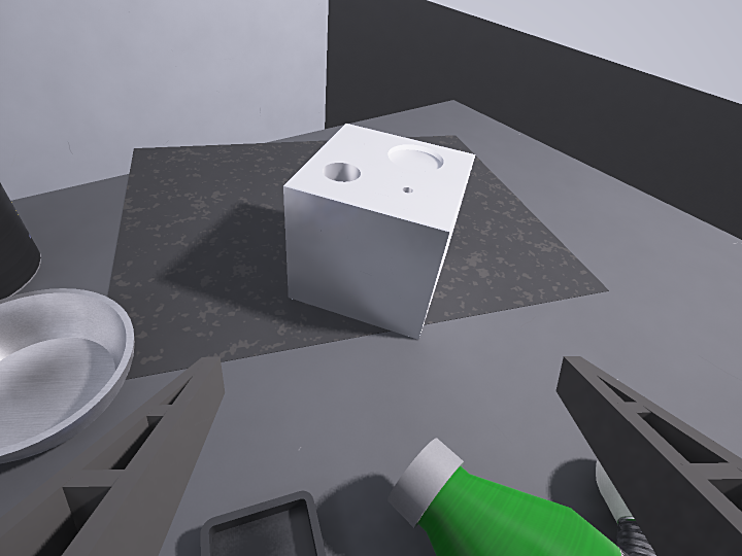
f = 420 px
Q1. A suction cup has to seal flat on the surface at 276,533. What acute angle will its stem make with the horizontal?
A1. Around 90 degrees

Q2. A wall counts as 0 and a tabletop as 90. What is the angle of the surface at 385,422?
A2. Around 90 degrees

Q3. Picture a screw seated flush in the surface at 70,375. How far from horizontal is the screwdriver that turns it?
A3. Around 90 degrees

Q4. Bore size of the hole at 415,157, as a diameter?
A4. Around 3.3 cm

